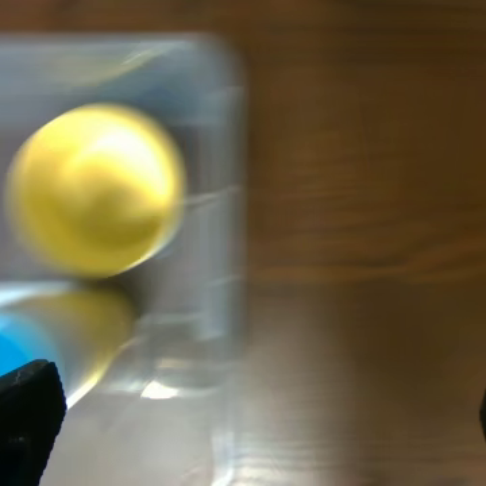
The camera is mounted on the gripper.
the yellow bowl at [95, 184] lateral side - left
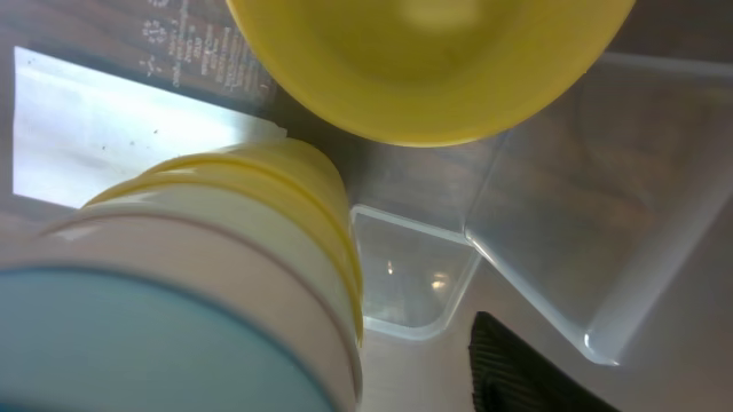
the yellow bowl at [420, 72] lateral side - right
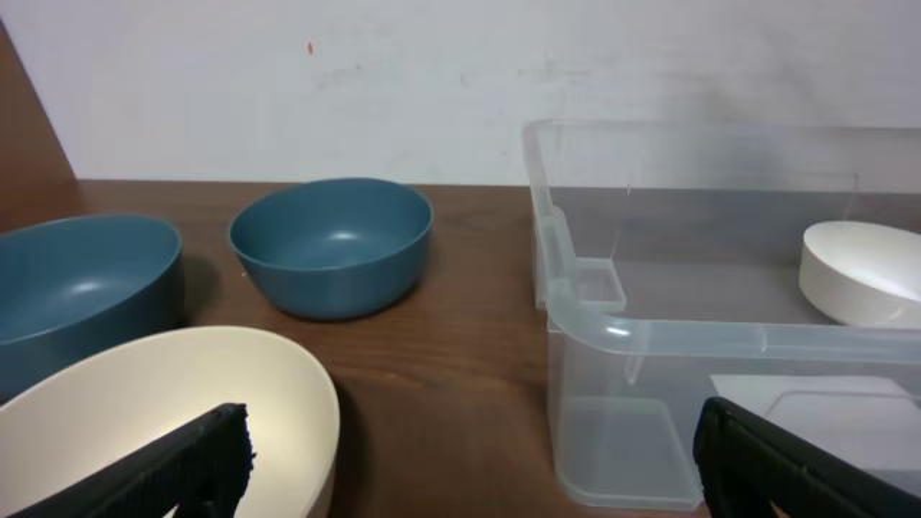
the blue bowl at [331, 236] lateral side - left
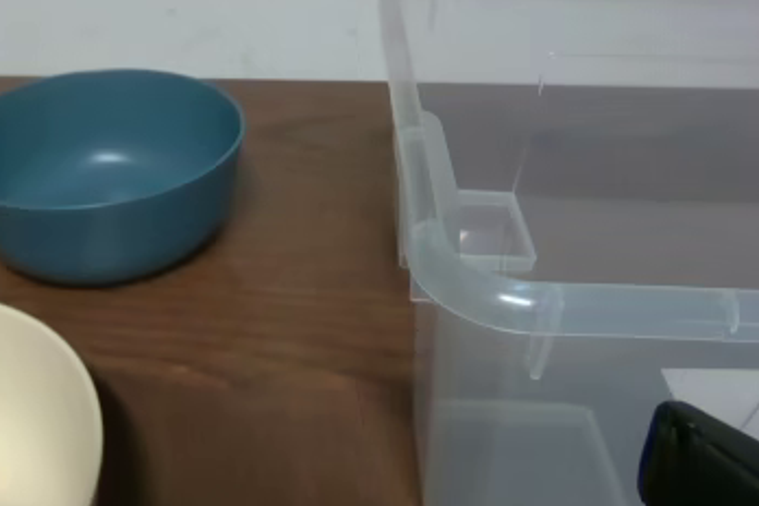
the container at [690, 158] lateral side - right
